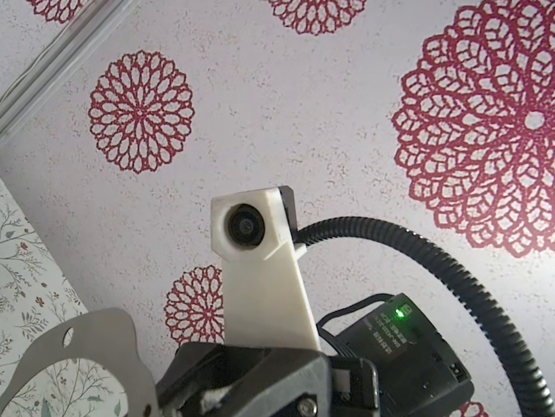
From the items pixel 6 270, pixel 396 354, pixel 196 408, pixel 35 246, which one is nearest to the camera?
pixel 196 408

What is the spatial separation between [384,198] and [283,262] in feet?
1.747

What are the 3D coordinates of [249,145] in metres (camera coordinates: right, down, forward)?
(-0.056, -0.102, 0.689)

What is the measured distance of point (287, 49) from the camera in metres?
0.686

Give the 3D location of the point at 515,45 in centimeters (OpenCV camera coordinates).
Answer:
(33.2, -22.0, 68.6)

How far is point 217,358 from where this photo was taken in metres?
0.180

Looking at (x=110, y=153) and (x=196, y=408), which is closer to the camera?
(x=196, y=408)

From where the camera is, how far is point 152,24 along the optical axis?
26.85 inches

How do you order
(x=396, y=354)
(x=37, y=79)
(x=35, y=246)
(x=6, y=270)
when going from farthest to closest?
(x=37, y=79) > (x=35, y=246) > (x=6, y=270) > (x=396, y=354)

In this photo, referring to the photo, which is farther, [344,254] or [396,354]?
[344,254]

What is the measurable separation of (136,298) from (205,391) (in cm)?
58.2

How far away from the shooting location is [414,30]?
2.250 feet

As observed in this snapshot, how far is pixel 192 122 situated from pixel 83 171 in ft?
0.766

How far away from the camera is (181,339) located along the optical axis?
692 mm

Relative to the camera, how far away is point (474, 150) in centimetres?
69.2

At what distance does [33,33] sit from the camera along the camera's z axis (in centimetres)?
59.5

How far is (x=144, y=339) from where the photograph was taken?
2.261 ft

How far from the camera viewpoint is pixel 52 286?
1.847 ft

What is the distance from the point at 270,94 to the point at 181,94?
159 millimetres

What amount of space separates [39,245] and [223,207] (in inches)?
22.32

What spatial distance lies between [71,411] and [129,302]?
25.7 cm

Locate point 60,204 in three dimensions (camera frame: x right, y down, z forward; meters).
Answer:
(-0.432, -0.010, 0.683)

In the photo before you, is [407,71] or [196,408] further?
[407,71]
